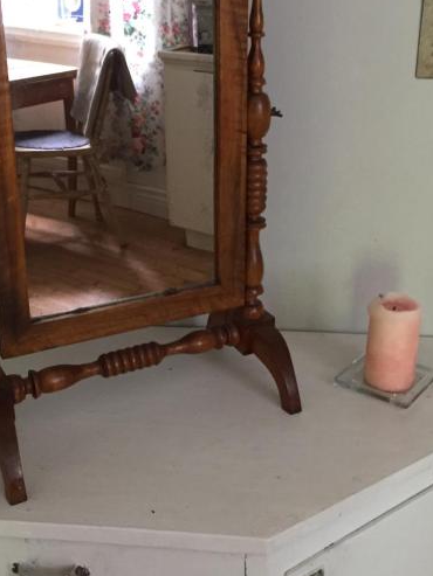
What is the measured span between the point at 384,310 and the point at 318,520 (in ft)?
1.13

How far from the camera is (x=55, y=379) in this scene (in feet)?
3.40

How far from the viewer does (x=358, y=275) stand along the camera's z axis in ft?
4.44

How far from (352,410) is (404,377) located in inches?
3.9

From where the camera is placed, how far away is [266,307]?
1.39 m

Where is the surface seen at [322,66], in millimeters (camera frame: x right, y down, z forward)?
(168, -353, 1208)

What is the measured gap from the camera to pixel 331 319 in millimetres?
1390

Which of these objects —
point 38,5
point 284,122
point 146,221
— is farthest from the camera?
point 284,122

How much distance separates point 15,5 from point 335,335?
80 cm

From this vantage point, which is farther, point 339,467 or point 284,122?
point 284,122

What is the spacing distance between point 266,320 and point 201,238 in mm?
174

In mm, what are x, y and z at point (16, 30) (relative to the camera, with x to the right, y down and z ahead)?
(-226, -291, 852)

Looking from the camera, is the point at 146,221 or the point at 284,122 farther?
the point at 284,122

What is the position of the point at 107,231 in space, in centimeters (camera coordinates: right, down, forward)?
(-14, -7, 101)

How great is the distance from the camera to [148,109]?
0.98 meters

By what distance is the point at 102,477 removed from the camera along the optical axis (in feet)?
3.31

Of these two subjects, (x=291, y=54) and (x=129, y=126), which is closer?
(x=129, y=126)

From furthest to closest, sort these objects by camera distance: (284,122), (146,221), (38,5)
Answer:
(284,122) → (146,221) → (38,5)

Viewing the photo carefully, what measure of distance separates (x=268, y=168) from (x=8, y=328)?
54 centimetres

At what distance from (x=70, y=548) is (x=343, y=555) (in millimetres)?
346

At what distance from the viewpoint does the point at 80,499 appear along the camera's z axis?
3.18ft

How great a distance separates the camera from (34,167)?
0.93 m

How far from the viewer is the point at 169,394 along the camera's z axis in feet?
3.91
